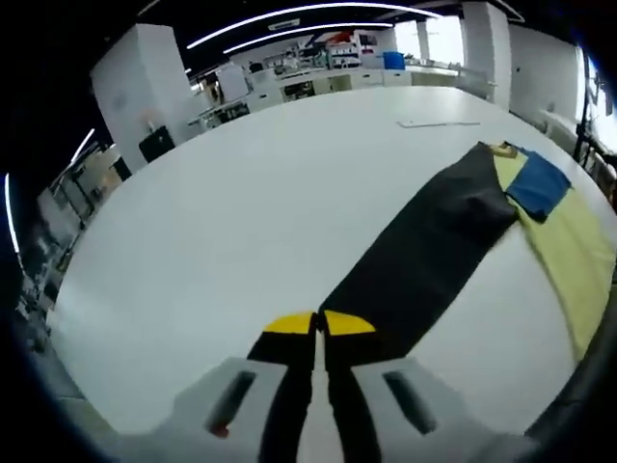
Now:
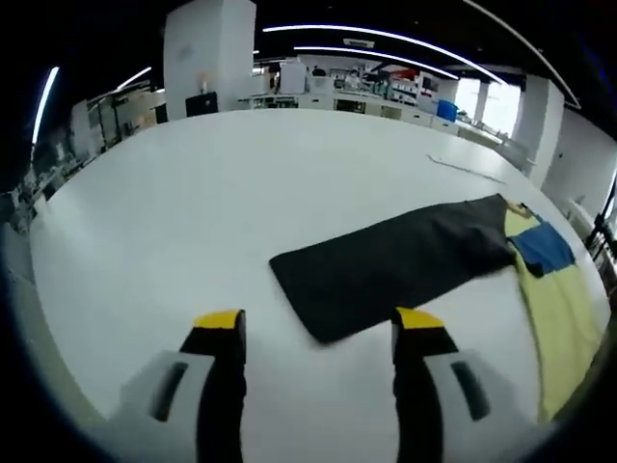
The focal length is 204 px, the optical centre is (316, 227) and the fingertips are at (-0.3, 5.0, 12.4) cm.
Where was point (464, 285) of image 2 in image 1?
[481, 263]
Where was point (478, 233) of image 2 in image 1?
[478, 204]
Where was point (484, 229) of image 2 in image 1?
[481, 194]
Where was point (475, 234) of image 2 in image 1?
[475, 206]
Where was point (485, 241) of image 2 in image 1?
[487, 210]
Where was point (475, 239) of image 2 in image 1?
[477, 211]
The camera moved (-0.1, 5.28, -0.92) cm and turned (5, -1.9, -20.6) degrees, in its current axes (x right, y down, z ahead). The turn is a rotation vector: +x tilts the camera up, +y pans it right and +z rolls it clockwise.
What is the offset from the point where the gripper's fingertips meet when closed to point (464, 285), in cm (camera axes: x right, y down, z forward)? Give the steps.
Match in image 1: (481, 263)
Lens distortion: too large to triangulate
Depth by eye: about 15.8 cm
Right of the camera: about 14.7 cm
Down from the camera: about 5.7 cm
Offset = (right, down, depth) - fingertips = (14.7, 5.7, 15.8) - (-0.3, 5.0, 12.4) = (15.0, 0.7, 3.4) cm
Between the fingers? no
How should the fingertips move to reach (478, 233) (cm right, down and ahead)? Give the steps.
Match in image 1: (478, 204)
Lens distortion: too large to triangulate
Depth by eye: about 20.2 cm
Right of the camera: about 20.9 cm
Down from the camera: about 0.8 cm
Offset = (right, down, depth) - fingertips = (20.9, 0.8, 20.2) - (-0.3, 5.0, 12.4) = (21.2, -4.2, 7.8) cm
Between the fingers? no
